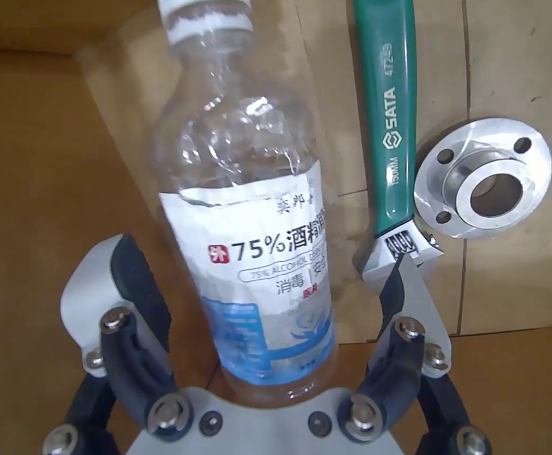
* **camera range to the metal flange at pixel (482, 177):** 4.3 inches
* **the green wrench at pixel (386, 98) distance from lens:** 4.3 inches
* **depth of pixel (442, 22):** 4.0 inches
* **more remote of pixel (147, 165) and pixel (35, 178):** pixel (147, 165)
